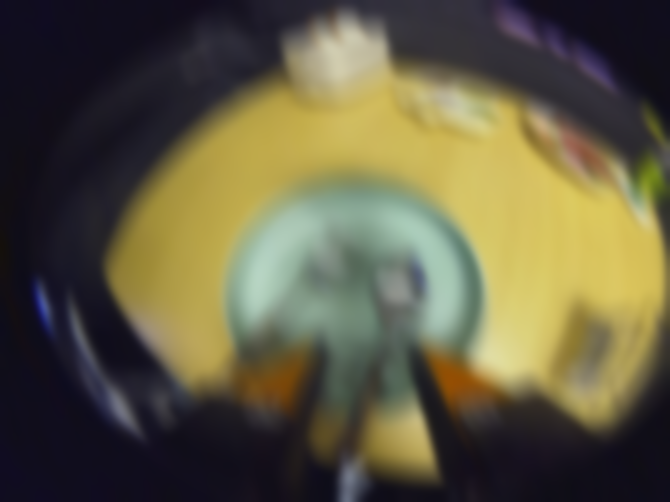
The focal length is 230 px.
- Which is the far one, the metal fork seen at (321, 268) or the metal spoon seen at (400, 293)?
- The metal fork.
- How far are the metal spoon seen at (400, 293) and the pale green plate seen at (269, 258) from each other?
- Approx. 0.117 m.
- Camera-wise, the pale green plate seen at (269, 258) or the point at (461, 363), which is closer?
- The point at (461, 363).
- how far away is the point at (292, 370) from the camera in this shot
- Approx. 0.109 m.
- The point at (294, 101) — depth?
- Approx. 0.353 m.
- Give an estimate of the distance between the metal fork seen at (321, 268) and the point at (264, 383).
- Approx. 0.115 m.
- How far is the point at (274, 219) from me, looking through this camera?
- Approx. 0.198 m.
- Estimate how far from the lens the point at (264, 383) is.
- Approx. 0.094 m.
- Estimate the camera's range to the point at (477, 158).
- Approx. 0.220 m.
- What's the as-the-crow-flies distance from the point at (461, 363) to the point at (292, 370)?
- Approx. 0.095 m.
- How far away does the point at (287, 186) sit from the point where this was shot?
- Approx. 0.242 m.
